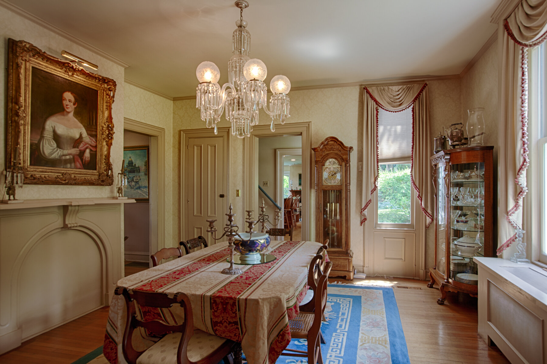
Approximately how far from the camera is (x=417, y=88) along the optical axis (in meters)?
4.27

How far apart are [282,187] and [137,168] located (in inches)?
116

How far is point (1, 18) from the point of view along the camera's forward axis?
257 centimetres

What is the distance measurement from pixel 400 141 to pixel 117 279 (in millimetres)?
4125

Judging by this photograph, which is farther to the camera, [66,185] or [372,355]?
[66,185]

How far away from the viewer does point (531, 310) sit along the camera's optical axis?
1847 millimetres

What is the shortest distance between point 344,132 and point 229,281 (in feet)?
10.8

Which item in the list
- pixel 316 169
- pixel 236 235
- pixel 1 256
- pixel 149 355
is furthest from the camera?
pixel 316 169

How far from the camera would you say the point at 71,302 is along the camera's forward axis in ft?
10.2

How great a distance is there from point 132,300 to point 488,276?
2.66 metres

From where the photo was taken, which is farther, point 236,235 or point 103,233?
point 103,233

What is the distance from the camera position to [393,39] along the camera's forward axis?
3.21 m

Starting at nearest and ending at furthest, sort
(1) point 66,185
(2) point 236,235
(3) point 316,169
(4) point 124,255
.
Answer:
(2) point 236,235, (1) point 66,185, (3) point 316,169, (4) point 124,255

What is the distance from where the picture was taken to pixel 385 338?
103 inches

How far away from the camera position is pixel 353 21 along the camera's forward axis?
287 cm

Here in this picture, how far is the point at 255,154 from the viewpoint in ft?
16.3

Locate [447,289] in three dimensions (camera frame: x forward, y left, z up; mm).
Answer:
(3320, -1878, -1162)

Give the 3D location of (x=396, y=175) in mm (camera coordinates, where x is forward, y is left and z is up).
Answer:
(4492, -1797, 89)

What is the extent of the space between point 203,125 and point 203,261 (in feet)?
10.5

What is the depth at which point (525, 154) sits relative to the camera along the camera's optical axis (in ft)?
7.80

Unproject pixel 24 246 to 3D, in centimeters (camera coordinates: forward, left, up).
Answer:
(264, 213, -55)

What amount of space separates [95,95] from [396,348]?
3.83 metres

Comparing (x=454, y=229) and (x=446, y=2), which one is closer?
(x=446, y=2)
